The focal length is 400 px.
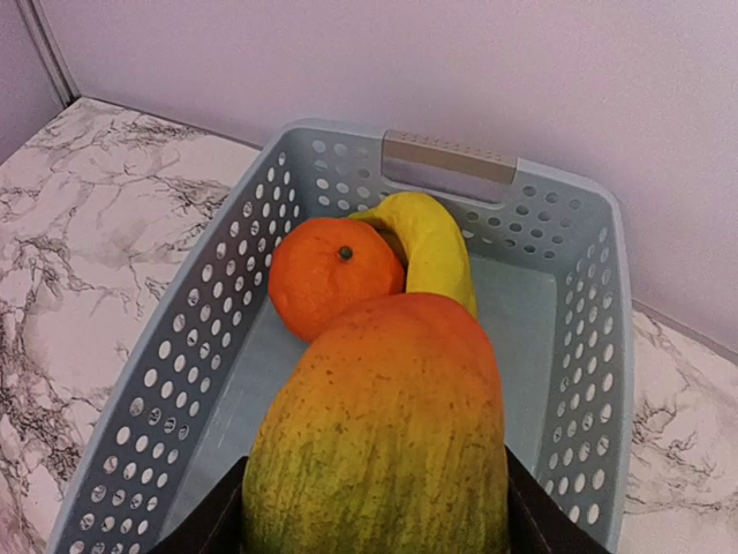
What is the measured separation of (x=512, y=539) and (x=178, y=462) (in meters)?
0.187

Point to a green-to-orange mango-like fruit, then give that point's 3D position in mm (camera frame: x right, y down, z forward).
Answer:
(381, 427), at (4, 27, 67)

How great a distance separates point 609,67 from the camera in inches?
6.57

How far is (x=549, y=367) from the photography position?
0.739 feet

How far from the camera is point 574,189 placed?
20.4 cm

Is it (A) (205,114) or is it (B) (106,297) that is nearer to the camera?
(B) (106,297)

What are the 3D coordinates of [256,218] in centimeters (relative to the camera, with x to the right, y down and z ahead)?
(-6.0, -3.2, 22.4)

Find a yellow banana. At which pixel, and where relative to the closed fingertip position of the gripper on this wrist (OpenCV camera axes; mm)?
[436,245], offset (37, -66, 103)

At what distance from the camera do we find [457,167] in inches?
8.82

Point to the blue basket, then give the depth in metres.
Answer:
[162,381], 0.167 metres

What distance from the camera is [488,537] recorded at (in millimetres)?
60

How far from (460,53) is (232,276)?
188 millimetres

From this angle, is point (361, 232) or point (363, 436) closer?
point (363, 436)

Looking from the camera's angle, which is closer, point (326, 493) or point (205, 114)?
point (326, 493)

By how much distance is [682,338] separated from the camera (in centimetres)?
23.6

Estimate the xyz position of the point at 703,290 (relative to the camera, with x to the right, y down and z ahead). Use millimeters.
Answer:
(260, 12, 222)

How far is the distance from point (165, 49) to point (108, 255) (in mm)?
218

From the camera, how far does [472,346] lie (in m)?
0.086

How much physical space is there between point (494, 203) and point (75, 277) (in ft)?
1.082

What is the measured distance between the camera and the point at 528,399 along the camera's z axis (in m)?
0.216
